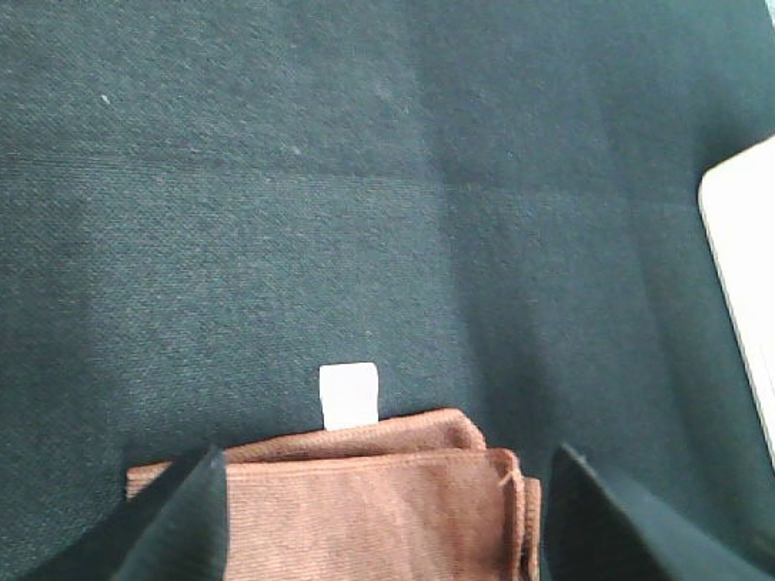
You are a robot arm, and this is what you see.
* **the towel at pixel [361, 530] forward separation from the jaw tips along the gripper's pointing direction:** 13.1 cm
